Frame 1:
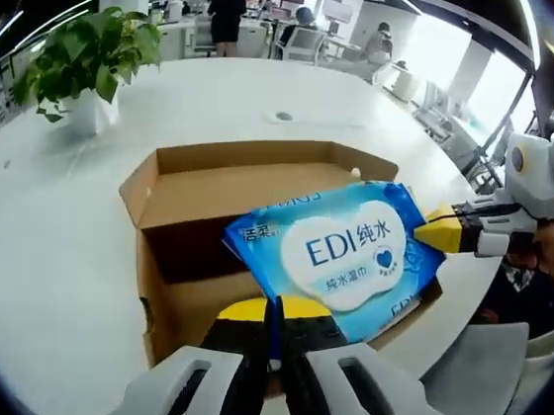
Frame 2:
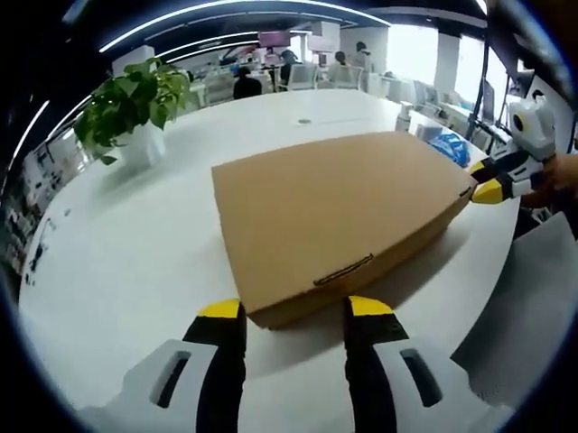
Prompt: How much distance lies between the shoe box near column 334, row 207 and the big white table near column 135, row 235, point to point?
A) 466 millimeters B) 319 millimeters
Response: B) 319 millimeters

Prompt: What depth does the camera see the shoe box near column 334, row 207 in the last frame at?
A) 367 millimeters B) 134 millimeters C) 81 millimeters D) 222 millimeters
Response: B) 134 millimeters

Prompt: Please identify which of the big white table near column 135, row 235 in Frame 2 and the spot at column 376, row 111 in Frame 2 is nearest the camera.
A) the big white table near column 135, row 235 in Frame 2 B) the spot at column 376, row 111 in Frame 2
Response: A) the big white table near column 135, row 235 in Frame 2

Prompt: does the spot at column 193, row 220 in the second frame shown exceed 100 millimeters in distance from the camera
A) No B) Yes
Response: B) Yes

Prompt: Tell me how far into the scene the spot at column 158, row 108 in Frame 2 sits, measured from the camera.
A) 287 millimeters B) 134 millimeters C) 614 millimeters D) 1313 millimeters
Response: A) 287 millimeters

